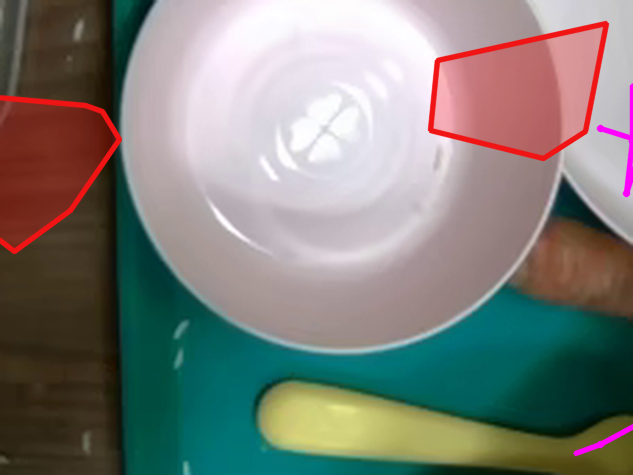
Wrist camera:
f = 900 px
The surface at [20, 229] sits 274 millimetres from the camera.
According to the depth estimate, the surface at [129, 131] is 232 millimetres from the camera.
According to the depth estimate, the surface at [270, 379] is 290 millimetres from the camera.
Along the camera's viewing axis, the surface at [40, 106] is 271 millimetres out.
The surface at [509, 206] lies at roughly 261 millimetres from the camera.
